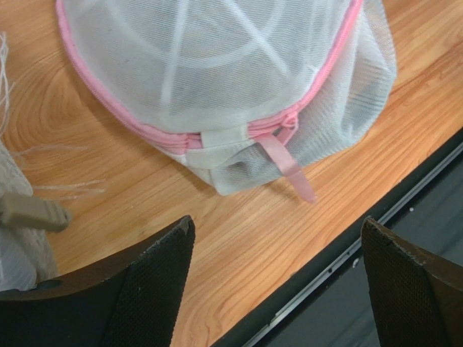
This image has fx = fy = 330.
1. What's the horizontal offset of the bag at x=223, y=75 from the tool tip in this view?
left: 2.6 centimetres
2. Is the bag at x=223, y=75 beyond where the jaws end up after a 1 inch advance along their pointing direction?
yes
